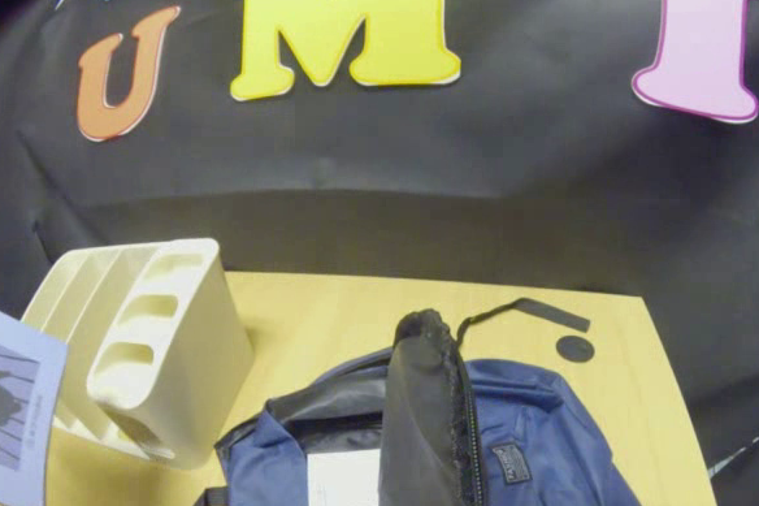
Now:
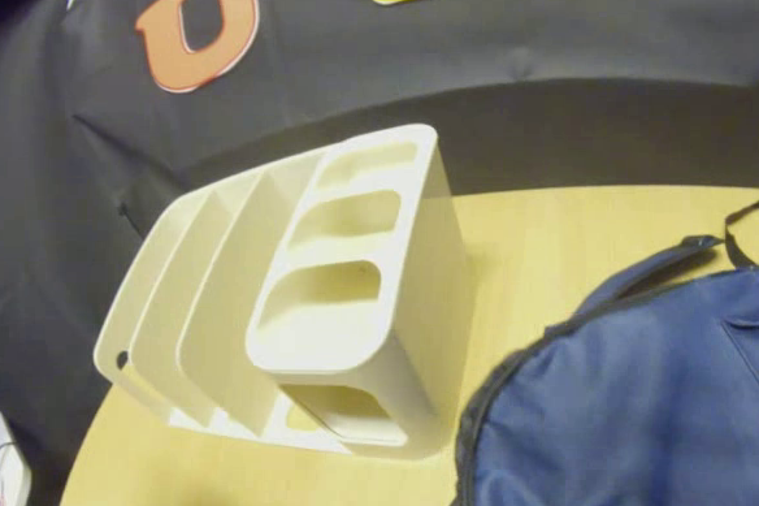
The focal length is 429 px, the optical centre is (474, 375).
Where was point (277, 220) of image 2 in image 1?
[120, 294]
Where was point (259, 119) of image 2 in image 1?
[141, 182]
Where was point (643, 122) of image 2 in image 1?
[417, 226]
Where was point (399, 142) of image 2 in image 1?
[196, 252]
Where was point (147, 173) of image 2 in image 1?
[59, 200]
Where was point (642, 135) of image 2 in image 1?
[416, 237]
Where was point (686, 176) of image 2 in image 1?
[457, 272]
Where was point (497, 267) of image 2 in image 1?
[274, 340]
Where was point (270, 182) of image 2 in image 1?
[124, 260]
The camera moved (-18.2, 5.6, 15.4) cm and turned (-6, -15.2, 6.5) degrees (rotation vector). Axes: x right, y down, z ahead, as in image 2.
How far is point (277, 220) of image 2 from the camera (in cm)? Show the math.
Match in image 1: (120, 294)
Lens distortion: too large to triangulate
Estimated depth ~ 39.1 cm
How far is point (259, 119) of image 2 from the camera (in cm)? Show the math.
Match in image 1: (141, 182)
Lens distortion: too large to triangulate
Estimated depth ~ 52.7 cm
